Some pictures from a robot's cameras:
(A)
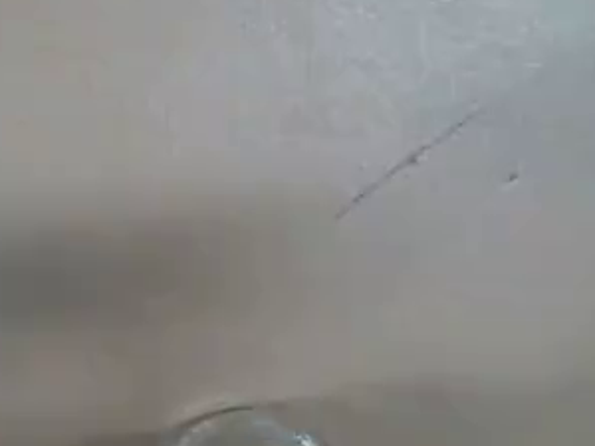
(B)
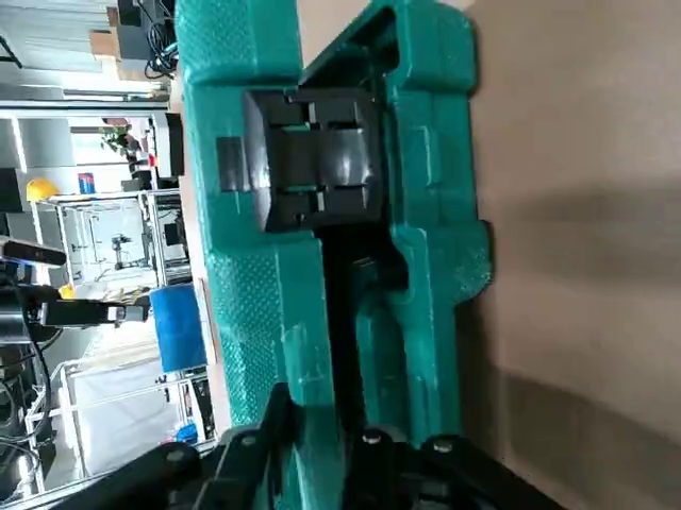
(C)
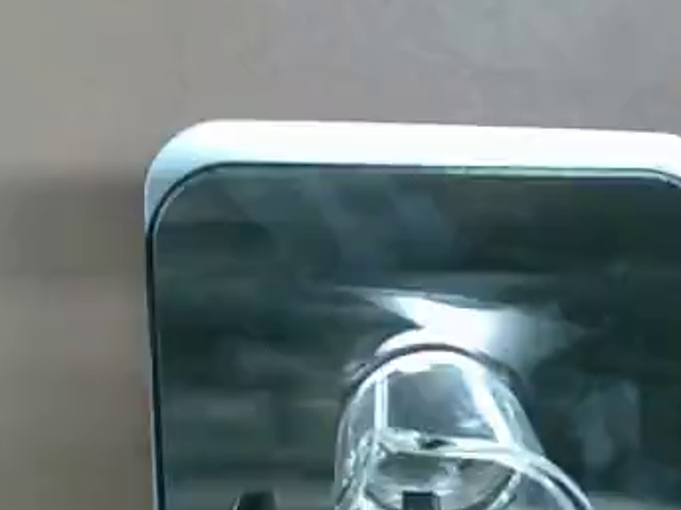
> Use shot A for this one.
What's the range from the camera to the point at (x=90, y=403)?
186 millimeters from the camera.
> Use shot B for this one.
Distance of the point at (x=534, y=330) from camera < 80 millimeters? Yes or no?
no
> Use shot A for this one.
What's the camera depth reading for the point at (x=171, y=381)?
187 millimeters from the camera.
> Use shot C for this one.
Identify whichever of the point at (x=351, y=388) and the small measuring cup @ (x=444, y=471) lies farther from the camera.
The farther one is the point at (x=351, y=388).
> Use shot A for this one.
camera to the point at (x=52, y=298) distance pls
182 millimeters or so.
